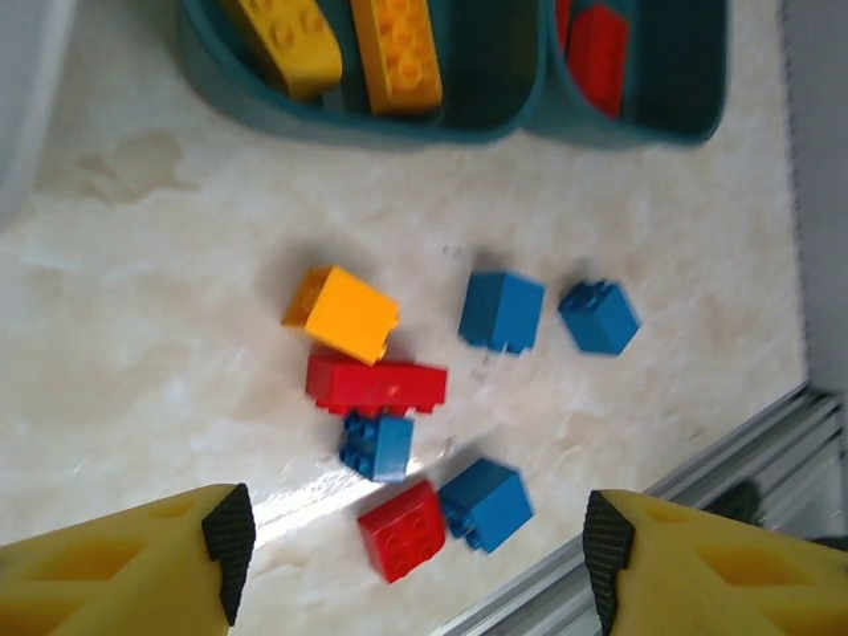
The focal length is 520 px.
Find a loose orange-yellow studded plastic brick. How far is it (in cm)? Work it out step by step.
Pixel: (342, 314)
Opposite edges: (298, 289), (388, 334)
Size in the image = √((388 − 298)² + (334 − 289)²) = 101 px
True size ≈ 4.8 cm
Distance = focal length × true size ÷ size in the image = 520 × 4.8 ÷ 101 = 24.7 cm
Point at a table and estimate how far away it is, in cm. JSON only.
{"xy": [134, 399], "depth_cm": 21.8}
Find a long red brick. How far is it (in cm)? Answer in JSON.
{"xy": [378, 384], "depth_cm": 24.4}
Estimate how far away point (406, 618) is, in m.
0.294
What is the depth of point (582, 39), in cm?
32.9
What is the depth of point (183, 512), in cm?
7.9
